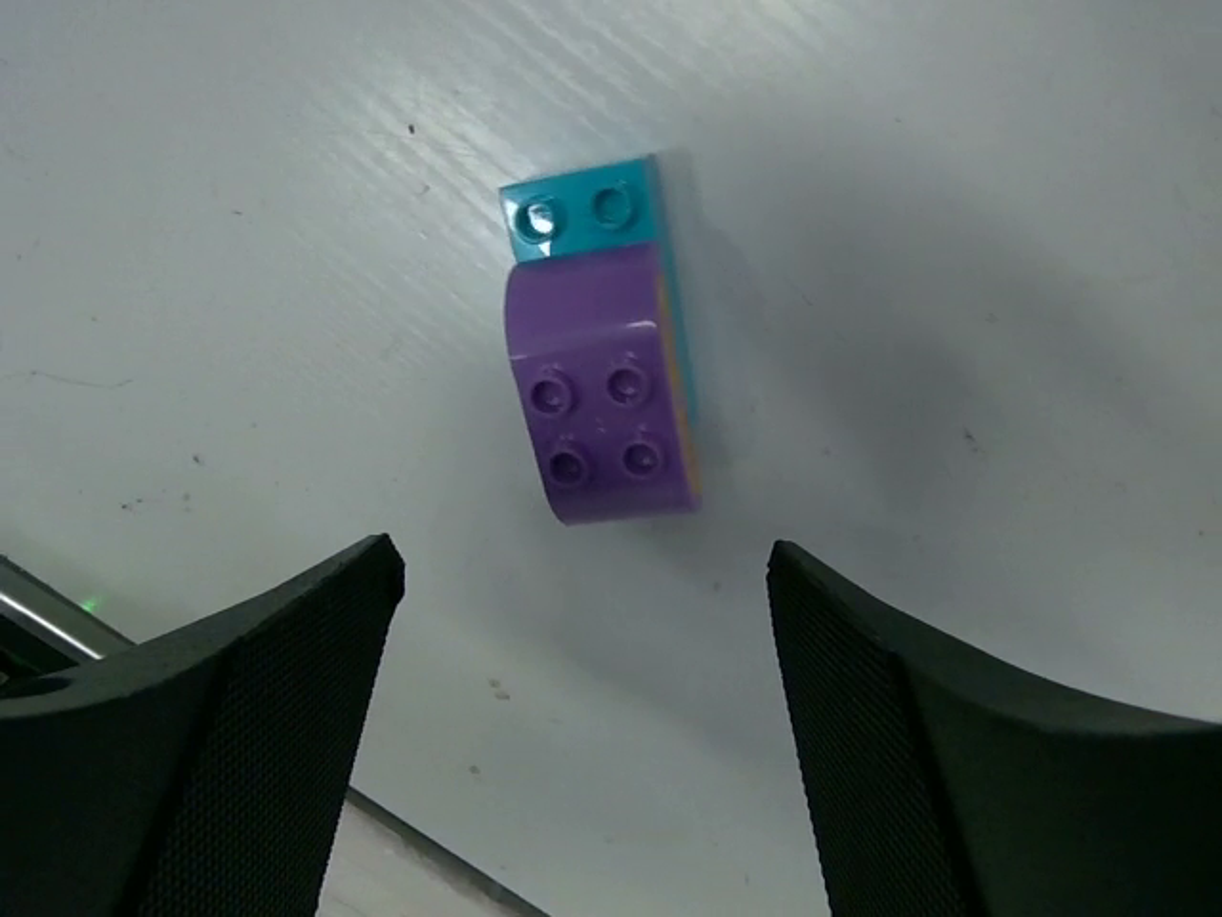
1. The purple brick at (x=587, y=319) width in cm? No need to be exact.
3
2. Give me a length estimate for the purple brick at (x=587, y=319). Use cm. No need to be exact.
6
